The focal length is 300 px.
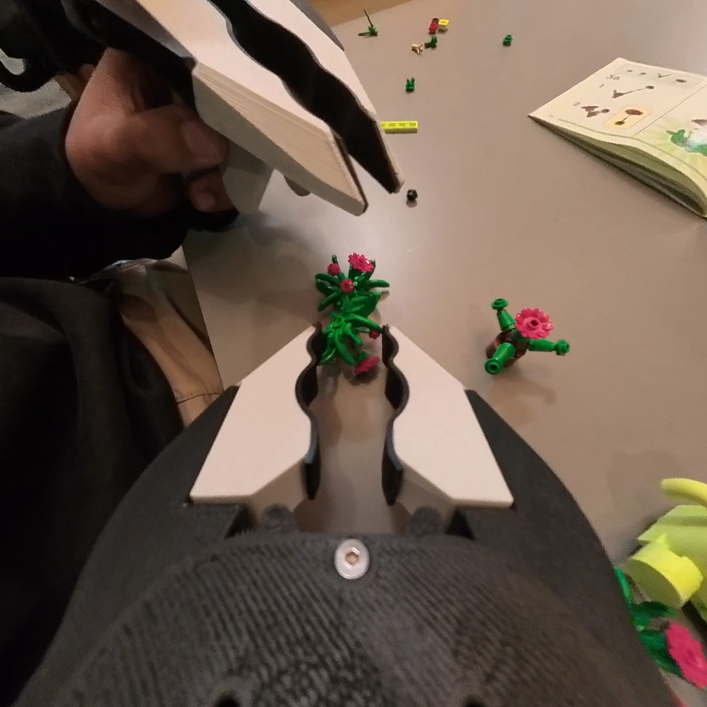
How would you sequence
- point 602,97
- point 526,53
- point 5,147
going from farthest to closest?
point 526,53
point 602,97
point 5,147

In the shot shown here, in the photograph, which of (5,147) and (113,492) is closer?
(113,492)

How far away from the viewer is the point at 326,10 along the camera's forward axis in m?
0.310

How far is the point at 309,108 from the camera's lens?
0.120 meters

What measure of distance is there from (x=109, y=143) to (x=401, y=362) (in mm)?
169

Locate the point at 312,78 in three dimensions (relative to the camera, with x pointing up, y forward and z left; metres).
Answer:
(0.105, 0.113, 0.016)

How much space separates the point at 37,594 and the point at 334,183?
176mm

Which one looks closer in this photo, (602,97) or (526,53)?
(602,97)

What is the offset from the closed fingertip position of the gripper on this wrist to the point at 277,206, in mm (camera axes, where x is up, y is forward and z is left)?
(93, 64, 55)

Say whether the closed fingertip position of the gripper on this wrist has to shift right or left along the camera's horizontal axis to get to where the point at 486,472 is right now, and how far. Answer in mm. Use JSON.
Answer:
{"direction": "right", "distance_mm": 31}

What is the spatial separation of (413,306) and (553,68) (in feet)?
0.845

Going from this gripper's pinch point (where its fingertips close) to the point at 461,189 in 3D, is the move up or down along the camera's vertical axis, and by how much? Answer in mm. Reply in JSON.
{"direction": "up", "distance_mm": 101}

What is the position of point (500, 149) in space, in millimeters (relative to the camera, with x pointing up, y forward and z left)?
(151, 220, -109)

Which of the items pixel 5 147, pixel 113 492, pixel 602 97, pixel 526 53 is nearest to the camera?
pixel 113 492

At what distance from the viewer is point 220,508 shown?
0.201 feet

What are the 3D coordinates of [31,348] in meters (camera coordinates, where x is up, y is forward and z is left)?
(0.002, 0.132, 0.143)

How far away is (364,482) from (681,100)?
0.332 meters

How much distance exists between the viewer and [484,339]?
0.549 feet

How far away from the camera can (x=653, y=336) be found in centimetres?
16.0

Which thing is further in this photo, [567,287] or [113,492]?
[567,287]

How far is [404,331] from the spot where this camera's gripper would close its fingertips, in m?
0.036

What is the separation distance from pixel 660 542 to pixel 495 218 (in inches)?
7.26

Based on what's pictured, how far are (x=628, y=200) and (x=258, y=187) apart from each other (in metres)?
0.232

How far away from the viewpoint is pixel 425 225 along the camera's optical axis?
20.0 cm

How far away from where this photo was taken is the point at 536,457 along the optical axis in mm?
72

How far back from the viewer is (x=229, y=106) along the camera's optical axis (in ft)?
0.304

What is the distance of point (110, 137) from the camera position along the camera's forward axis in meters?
0.137
